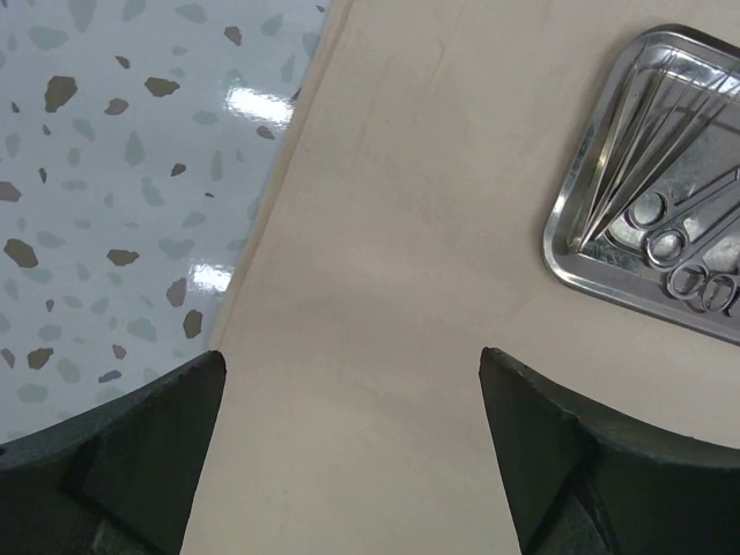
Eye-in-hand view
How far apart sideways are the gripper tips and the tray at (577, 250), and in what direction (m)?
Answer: right: 0.141
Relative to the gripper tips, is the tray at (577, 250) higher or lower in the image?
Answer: higher
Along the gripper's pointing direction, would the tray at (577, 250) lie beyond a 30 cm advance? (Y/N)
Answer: N
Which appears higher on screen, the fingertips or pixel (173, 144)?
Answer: pixel (173, 144)
